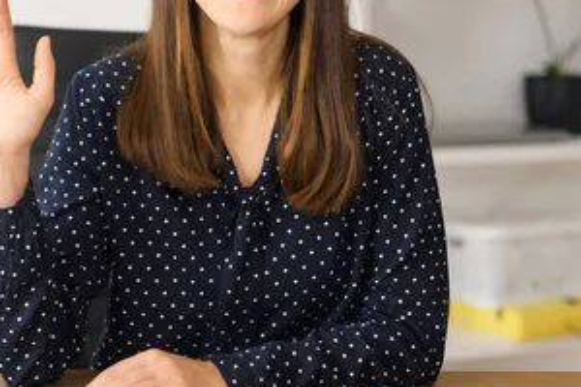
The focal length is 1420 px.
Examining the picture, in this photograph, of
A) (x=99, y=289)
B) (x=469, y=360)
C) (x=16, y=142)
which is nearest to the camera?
(x=16, y=142)

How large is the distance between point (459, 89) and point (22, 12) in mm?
950

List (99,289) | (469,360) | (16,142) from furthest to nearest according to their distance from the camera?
(469,360), (99,289), (16,142)

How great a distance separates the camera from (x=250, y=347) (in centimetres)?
169

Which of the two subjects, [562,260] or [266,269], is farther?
[562,260]

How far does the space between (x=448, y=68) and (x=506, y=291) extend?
527 millimetres

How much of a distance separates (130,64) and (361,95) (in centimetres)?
29

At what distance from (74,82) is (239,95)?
205 mm

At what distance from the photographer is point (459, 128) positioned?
2980mm

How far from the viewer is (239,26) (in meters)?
1.67

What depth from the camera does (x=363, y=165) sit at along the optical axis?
171 centimetres

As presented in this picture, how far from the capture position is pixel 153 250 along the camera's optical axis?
1.72 meters

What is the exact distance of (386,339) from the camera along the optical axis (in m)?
1.59

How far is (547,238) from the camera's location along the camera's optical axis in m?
2.84

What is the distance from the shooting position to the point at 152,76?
173cm

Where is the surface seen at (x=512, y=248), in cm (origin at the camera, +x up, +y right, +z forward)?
(-11, 43, 278)

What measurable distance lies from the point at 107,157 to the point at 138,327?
214 mm

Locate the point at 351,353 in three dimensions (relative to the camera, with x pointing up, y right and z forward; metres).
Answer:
(-0.17, 0.07, 1.56)

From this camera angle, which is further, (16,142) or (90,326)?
(90,326)

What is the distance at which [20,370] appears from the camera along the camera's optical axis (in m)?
1.51

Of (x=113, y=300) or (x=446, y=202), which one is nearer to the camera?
(x=113, y=300)

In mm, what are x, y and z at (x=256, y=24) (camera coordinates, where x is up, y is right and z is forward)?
(200, -40, 1673)

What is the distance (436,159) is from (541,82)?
0.42 m
